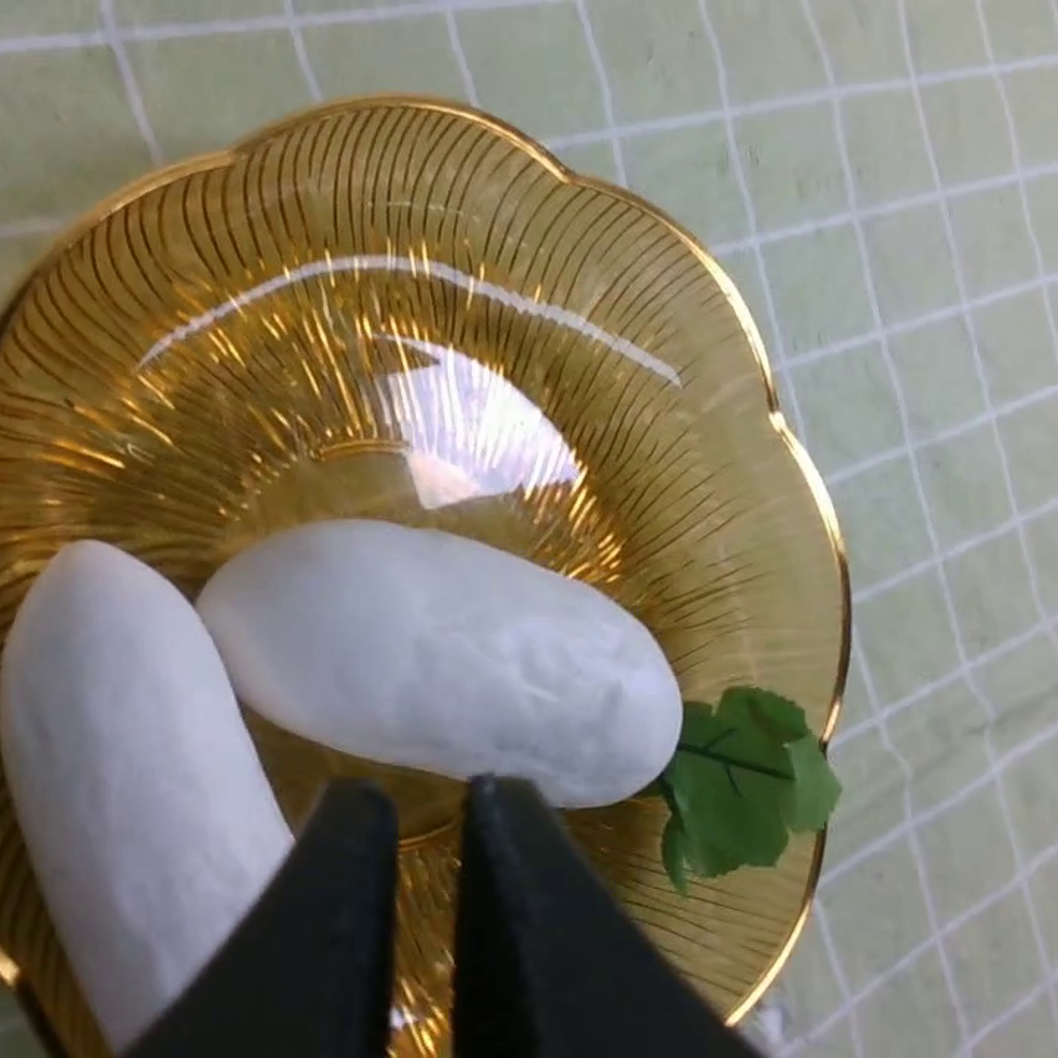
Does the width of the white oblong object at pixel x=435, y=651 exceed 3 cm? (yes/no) yes
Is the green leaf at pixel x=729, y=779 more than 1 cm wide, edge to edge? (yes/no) yes
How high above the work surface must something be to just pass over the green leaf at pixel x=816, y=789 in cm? 4.5
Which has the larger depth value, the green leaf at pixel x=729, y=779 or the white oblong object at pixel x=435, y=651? green leaf
